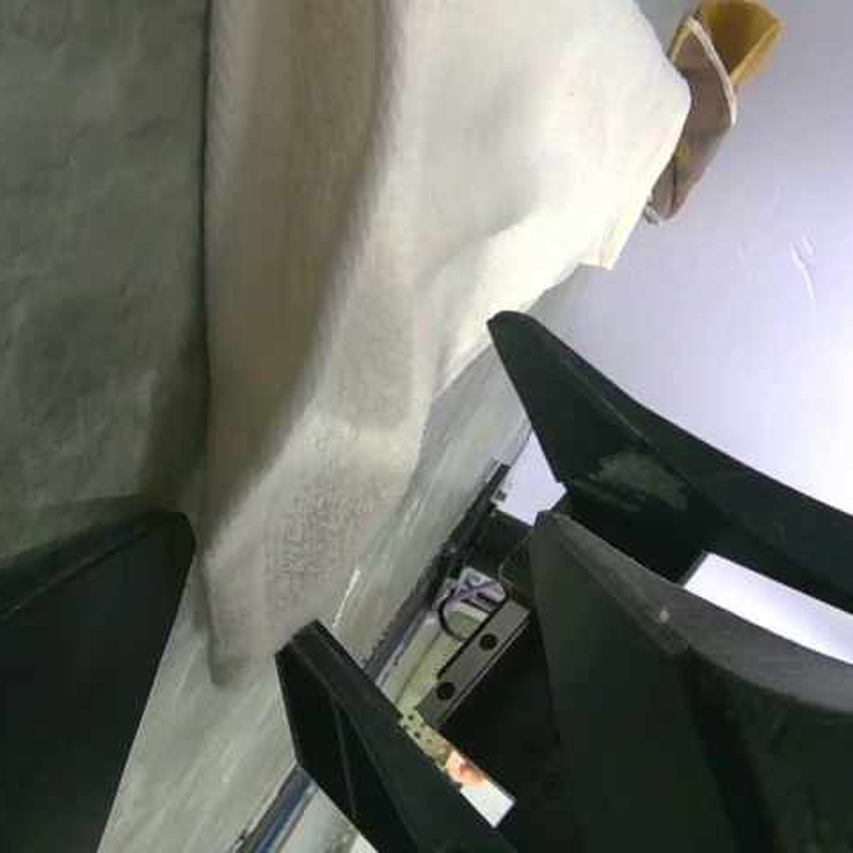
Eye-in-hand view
Question: Distance of the white towel located at (445, 132) from the gripper fingertips?
Answer: 9.4 centimeters

